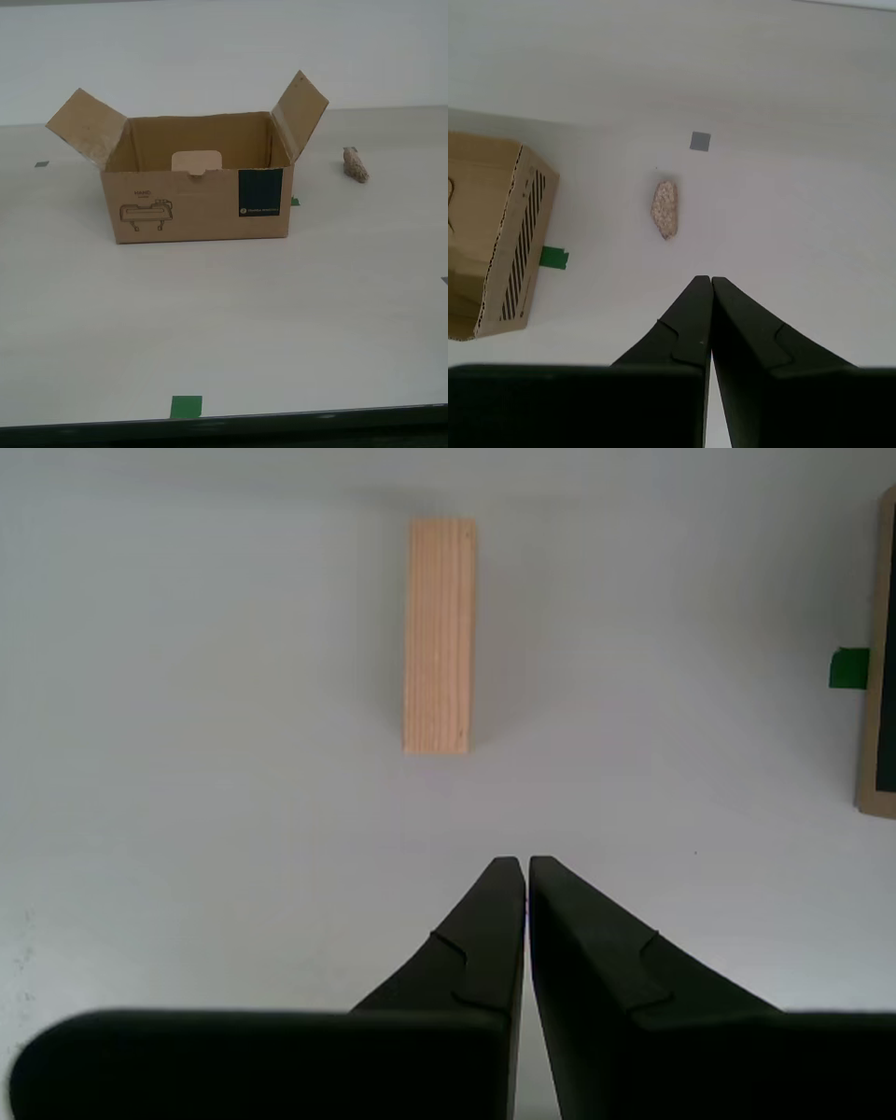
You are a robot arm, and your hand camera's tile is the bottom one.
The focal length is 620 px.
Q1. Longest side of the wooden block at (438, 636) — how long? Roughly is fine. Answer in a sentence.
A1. I'd guess 12 cm.

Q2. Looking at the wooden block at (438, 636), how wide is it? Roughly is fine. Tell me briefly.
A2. Roughly 4 cm.

